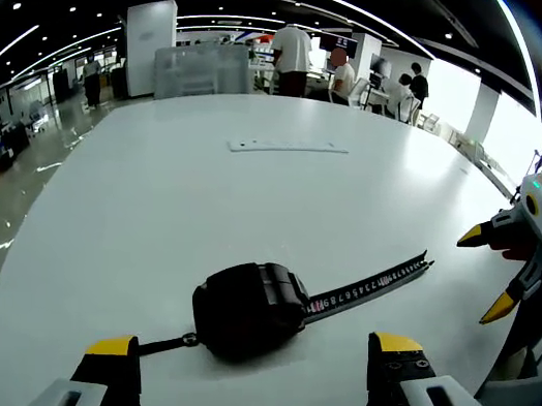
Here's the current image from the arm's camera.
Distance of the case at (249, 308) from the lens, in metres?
Depth: 0.121m.
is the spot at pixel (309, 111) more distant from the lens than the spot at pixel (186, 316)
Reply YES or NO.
YES.
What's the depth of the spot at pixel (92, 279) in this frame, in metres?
I'd estimate 0.176m.
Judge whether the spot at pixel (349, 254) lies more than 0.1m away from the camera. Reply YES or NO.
YES.
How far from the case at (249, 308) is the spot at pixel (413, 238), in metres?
It comes to 0.310m.
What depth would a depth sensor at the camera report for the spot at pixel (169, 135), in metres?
It's about 0.459m away.
